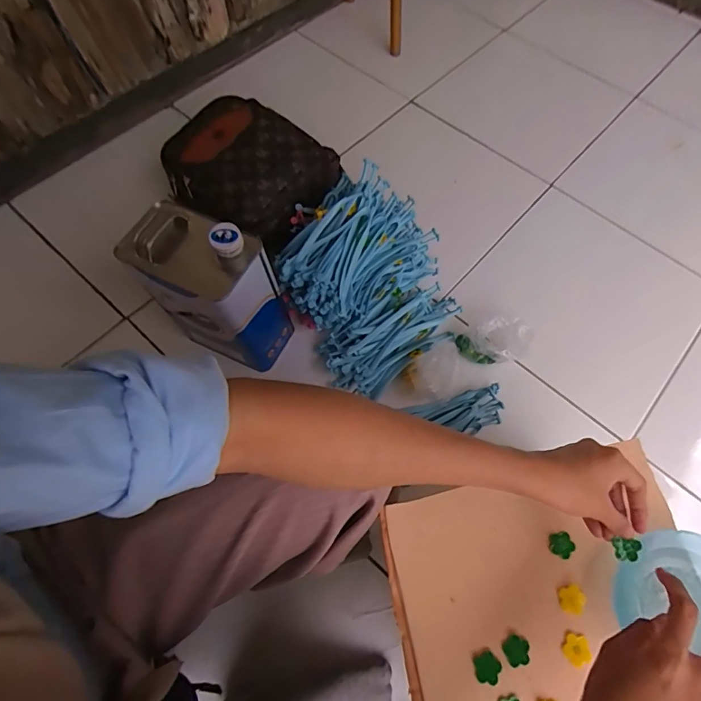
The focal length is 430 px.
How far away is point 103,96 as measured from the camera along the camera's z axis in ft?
2.945

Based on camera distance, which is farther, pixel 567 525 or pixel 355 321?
pixel 355 321

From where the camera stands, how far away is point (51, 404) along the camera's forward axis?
0.655ft

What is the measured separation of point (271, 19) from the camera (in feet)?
3.411

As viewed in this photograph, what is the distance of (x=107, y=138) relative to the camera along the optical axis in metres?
0.944

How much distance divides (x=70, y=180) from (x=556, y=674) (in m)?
1.175

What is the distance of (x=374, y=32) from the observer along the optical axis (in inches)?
41.93

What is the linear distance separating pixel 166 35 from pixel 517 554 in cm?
112.3

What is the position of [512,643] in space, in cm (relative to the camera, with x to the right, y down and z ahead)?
(14.3, 25.5, 36.6)

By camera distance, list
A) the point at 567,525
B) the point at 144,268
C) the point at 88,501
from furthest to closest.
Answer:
the point at 144,268 → the point at 567,525 → the point at 88,501

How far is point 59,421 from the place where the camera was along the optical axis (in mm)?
199

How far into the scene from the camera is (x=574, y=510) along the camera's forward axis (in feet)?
1.032

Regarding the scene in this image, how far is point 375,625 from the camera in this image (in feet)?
1.925

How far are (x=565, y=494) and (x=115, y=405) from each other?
0.977 feet

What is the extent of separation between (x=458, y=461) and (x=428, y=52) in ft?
3.808

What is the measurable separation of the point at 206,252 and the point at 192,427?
1.324 ft

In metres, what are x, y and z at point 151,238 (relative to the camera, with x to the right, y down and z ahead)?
(-0.245, -0.141, 0.564)

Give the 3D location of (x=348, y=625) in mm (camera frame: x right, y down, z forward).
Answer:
(1, 369, 587)

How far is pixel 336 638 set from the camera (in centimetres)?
58.2

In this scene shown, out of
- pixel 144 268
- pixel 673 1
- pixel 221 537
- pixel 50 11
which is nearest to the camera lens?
pixel 221 537

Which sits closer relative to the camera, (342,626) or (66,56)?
(342,626)

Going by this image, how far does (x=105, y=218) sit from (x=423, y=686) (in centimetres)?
112.4

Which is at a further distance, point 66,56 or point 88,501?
point 66,56
